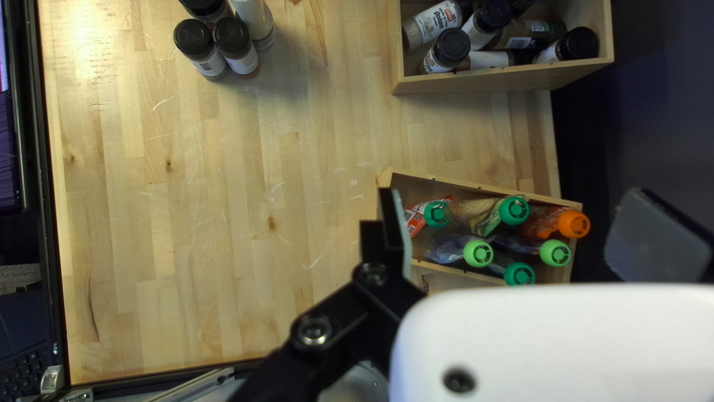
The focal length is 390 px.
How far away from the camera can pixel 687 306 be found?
0.08 metres

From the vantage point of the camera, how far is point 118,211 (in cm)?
57.1

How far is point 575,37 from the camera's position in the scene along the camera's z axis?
1.691ft

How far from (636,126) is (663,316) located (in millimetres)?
734

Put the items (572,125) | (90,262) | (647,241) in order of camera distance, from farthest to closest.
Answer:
(572,125) → (90,262) → (647,241)

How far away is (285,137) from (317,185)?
0.09m

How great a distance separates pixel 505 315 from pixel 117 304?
62.5 centimetres

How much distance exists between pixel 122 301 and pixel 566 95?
2.816ft

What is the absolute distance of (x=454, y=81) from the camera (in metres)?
0.56

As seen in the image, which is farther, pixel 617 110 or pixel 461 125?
pixel 617 110

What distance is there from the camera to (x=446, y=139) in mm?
615

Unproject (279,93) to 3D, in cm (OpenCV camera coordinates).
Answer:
(-10.7, -15.4, 59.4)

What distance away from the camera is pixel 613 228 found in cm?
15.7

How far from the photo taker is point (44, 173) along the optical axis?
22.08 inches

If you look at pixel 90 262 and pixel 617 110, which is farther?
pixel 617 110

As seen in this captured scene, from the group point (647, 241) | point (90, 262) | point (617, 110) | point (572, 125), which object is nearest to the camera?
point (647, 241)

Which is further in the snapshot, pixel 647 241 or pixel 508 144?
pixel 508 144

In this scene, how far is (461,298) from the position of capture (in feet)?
0.30

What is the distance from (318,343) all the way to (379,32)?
590 millimetres

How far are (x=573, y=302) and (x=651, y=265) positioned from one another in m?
0.07

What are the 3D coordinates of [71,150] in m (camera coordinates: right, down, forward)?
(-0.404, -0.065, 0.567)

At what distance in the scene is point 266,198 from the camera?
1.935 ft

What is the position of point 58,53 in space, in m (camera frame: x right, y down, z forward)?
(-0.424, -0.206, 0.568)
